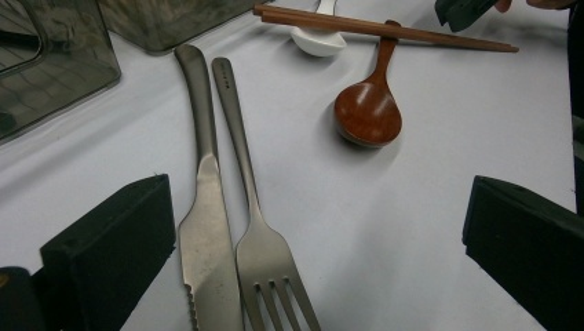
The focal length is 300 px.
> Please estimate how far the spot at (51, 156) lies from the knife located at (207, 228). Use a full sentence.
The knife located at (207, 228) lies at a distance from the spot at (51, 156) of about 8.6 cm.
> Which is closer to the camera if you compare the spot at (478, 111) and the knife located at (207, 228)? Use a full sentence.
Out of the spot at (478, 111) and the knife located at (207, 228), closest to the camera is the knife located at (207, 228).
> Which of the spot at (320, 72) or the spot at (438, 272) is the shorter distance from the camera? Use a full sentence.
In the depth comparison of the spot at (320, 72) and the spot at (438, 272), the closer one is the spot at (438, 272).
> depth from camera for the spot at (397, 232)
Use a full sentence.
Along the camera's viewing axis, the spot at (397, 232) is 14.4 cm out.
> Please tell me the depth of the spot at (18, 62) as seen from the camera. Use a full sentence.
From the viewpoint of this photo, the spot at (18, 62) is 13.3 cm away.
